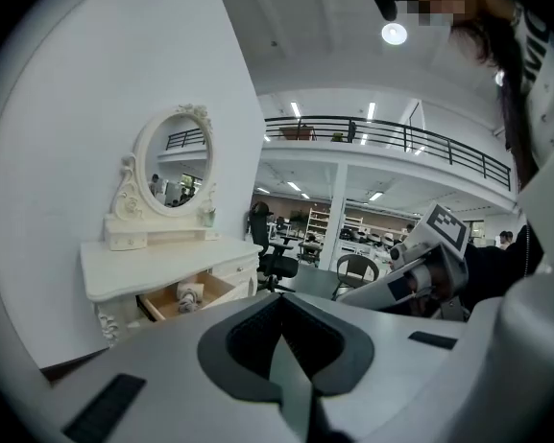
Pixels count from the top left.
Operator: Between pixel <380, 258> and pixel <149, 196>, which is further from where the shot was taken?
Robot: Pixel <380, 258>.
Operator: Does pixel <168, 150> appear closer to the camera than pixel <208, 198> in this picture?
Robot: Yes.
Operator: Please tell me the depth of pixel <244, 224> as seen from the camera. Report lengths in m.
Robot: 1.57 m.
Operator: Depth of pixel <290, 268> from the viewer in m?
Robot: 1.55 m.
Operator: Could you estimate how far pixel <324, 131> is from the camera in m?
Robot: 3.27 m.
